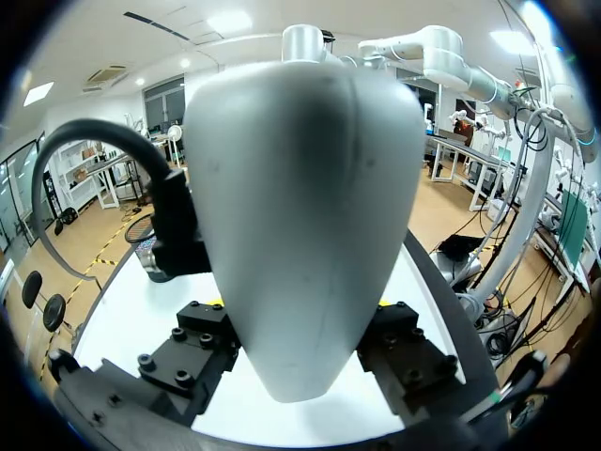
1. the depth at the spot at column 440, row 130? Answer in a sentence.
The spot at column 440, row 130 appears at a camera distance of 357.9 centimetres.
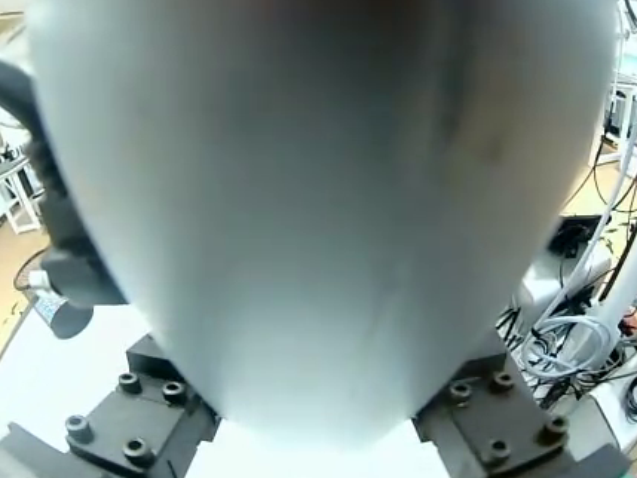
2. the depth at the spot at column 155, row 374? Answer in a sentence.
The spot at column 155, row 374 appears at a camera distance of 7.2 centimetres.
